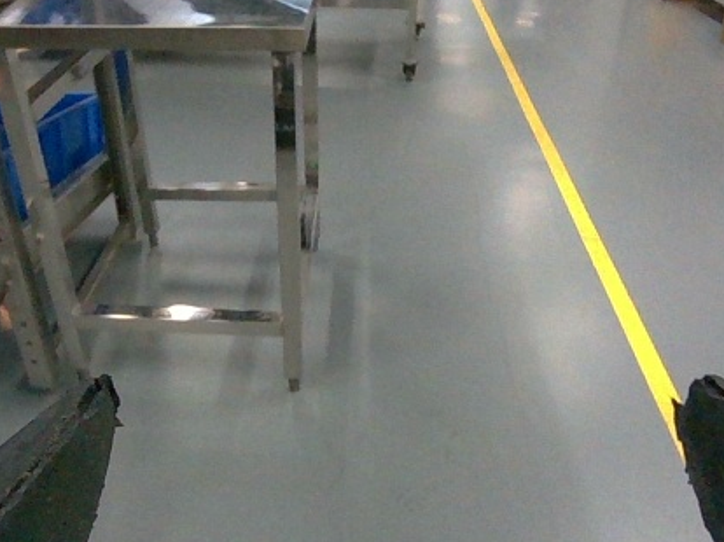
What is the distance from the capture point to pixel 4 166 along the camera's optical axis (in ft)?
4.013

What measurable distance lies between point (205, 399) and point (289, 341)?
0.234 metres

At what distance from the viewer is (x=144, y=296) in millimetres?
1810

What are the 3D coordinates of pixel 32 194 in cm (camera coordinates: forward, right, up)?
(126.2, -60.8, 14.0)

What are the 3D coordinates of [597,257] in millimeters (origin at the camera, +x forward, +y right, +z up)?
(2014, 661, 38)

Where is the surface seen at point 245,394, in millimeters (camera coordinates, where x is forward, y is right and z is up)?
(1514, -251, -265)

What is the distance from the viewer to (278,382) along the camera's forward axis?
5.084 ft

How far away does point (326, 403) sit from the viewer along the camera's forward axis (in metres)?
1.502

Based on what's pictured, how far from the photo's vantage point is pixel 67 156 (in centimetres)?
174.4

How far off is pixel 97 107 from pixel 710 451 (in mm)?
2051

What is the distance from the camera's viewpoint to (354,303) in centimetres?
180.1

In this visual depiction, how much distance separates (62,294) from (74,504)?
1.433m

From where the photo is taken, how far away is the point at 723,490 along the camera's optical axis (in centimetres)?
9.5

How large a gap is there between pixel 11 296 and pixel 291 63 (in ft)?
2.361

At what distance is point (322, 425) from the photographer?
144.7 cm

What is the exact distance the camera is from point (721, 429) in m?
0.095

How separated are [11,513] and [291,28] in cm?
109.2
